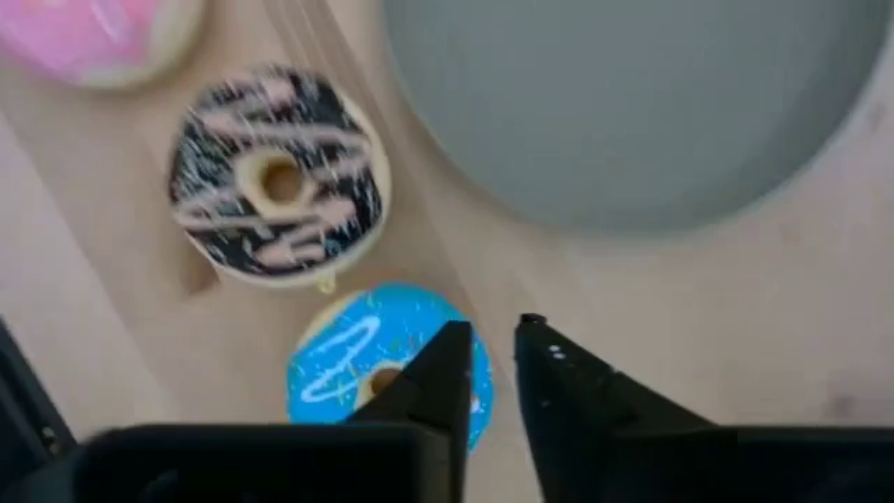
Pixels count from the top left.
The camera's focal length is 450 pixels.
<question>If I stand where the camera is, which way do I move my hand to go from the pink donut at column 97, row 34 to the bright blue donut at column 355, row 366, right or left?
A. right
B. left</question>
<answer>A</answer>
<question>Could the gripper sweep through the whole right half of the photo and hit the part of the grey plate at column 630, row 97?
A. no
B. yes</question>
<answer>B</answer>
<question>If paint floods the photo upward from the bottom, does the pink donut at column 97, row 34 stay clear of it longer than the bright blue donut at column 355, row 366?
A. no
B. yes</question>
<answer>B</answer>
